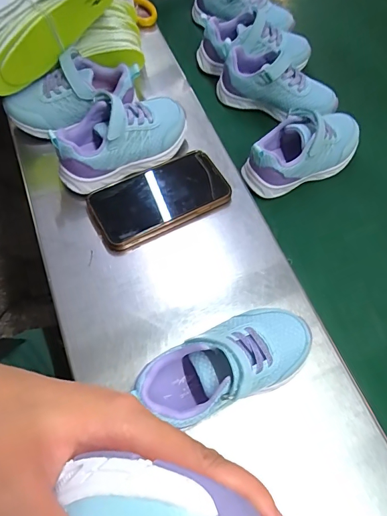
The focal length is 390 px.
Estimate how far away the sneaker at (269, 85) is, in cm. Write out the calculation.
Opposite edges: (222, 70), (338, 104)
Actual span parallel to the image plane ~ 16.3 cm
Span in the image = sqrt((338 - 222)**2 + (104 - 70)**2) = 121 px
Depth = focal length * actual span / span in the image = 390 * 16.3 / 121 = 52.5 cm
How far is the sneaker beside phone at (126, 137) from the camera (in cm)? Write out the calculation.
Opposite edges: (58, 167), (185, 113)
Actual span parallel to the image plane ~ 15.9 cm
Span in the image = sqrt((185 - 58)**2 + (167 - 113)**2) = 138 px
Depth = focal length * actual span / span in the image = 390 * 15.9 / 138 = 44.9 cm
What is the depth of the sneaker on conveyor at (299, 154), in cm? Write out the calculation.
Opposite edges: (241, 173), (359, 127)
Actual span parallel to the image plane ~ 15.5 cm
Span in the image = sqrt((359 - 241)**2 + (173 - 127)**2) = 127 px
Depth = focal length * actual span / span in the image = 390 * 15.5 / 127 = 47.6 cm
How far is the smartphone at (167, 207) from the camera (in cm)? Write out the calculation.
Opposite edges: (95, 228), (222, 174)
Actual span parallel to the image plane ~ 15.6 cm
Span in the image = sqrt((222 - 95)**2 + (228 - 174)**2) = 138 px
Depth = focal length * actual span / span in the image = 390 * 15.6 / 138 = 44.1 cm
